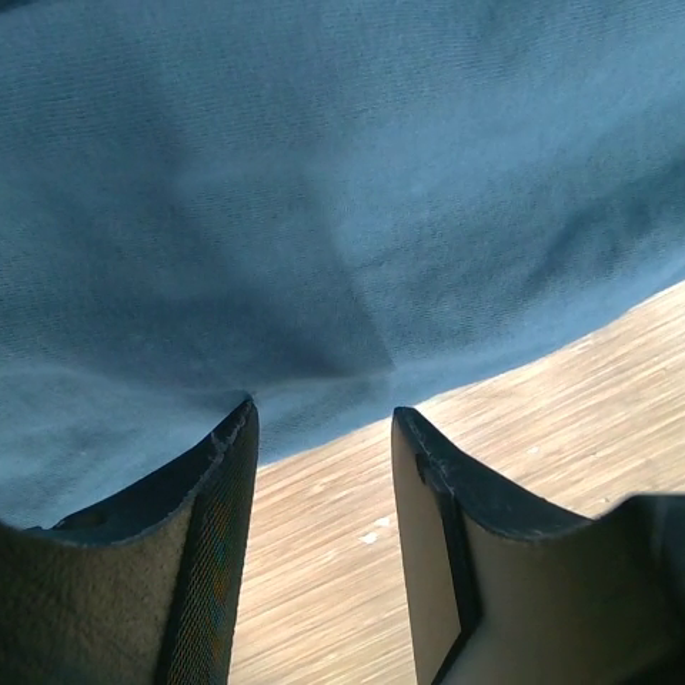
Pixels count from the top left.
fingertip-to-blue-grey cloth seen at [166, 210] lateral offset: left 0.030 metres
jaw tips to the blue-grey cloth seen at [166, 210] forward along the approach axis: 0.008 metres
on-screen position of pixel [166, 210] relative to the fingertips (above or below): above
